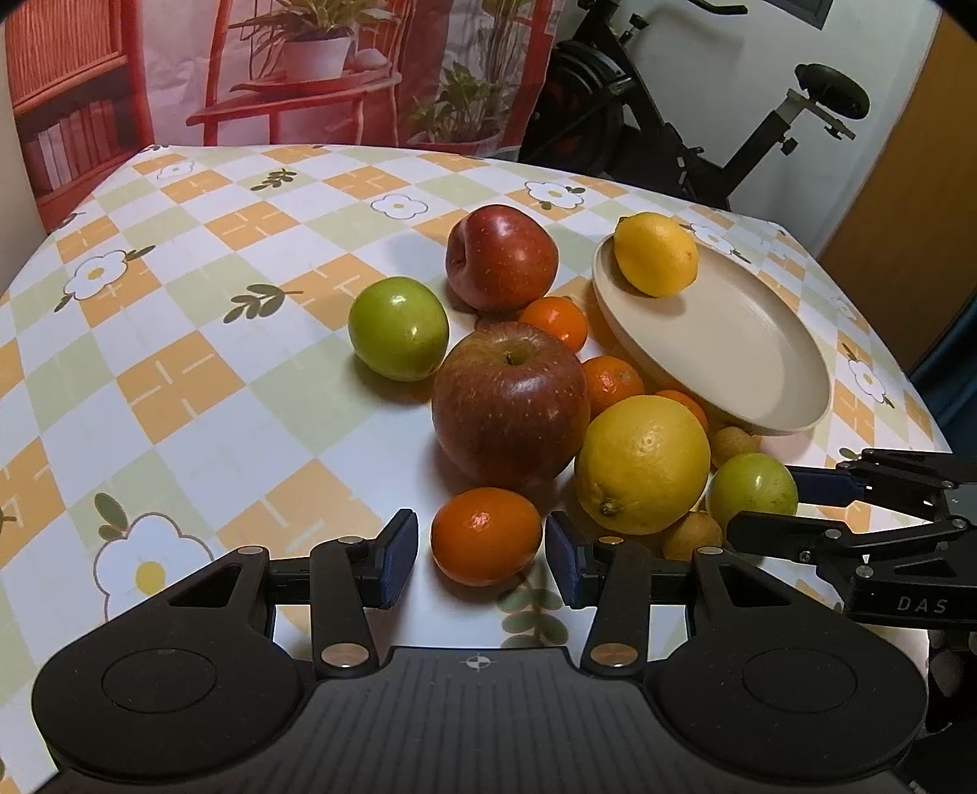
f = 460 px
<question>Making a two-panel strip of the yellow lemon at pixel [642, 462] and the green fruit at pixel [398, 320] arranged as they are in the photo, which panel goes on the left, the yellow lemon or the green fruit at pixel [398, 320]? Return JSON.</question>
<answer>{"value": "the green fruit"}</answer>
<question>Sharing only one half of the picture, left or right, which half would mostly leave out the yellow lemon? Return JSON.</question>
<answer>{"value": "left"}</answer>
<question>Is the beige plate at pixel [724, 337] closer to the image's right edge than to its left edge? Return JSON.</question>
<answer>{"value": "yes"}</answer>
<question>Once the picture is rotated 180 degrees, which would have the smaller top-origin y pixel value, the green fruit at pixel [398, 320] or the yellow lemon? Return JSON.</question>
<answer>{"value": "the yellow lemon"}</answer>
